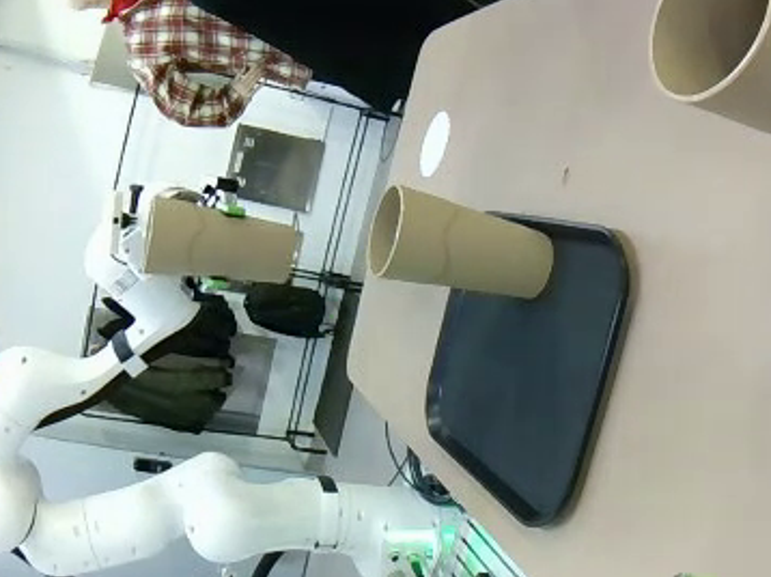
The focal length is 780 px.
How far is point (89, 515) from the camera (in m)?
1.02
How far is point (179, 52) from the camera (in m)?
2.17
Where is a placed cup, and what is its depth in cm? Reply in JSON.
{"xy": [440, 242], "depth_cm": 66.1}
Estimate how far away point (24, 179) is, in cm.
387.9
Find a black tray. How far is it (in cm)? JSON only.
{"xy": [522, 367], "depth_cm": 74.5}
